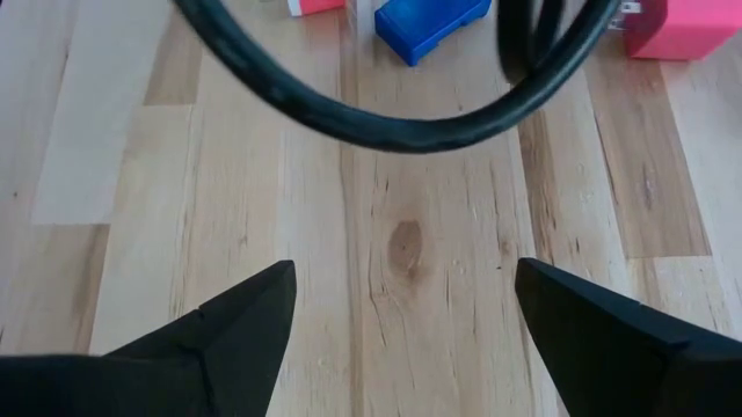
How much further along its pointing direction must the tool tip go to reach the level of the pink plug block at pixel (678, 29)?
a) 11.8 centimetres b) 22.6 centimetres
a
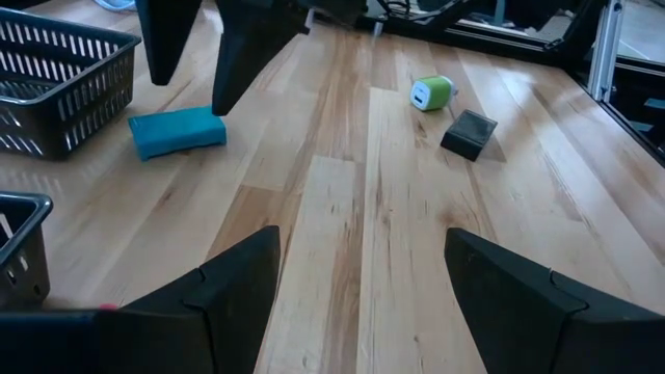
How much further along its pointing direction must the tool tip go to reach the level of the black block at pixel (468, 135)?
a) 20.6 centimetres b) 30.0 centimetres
a
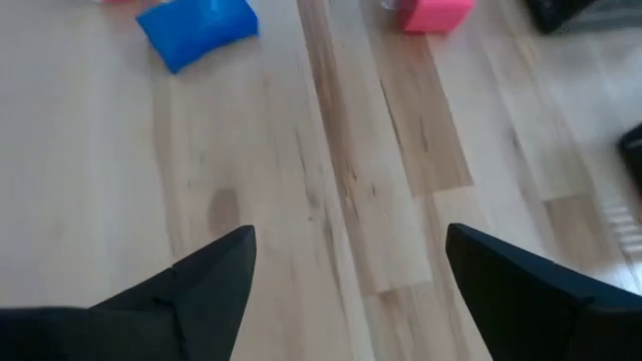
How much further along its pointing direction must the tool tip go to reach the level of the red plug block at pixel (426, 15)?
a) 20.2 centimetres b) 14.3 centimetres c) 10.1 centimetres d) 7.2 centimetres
b
